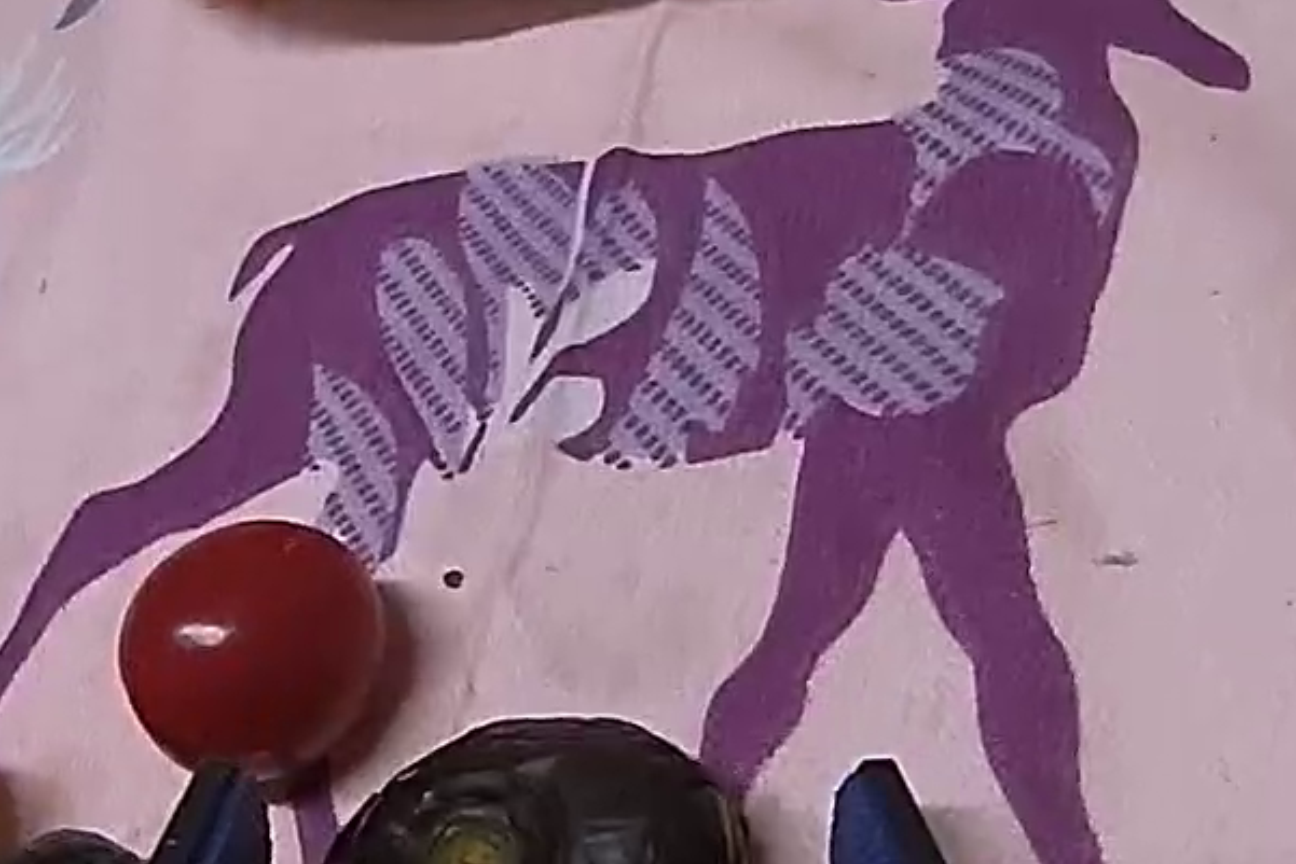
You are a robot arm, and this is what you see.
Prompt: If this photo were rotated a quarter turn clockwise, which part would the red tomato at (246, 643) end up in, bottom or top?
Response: top

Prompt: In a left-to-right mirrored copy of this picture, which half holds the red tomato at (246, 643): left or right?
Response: right

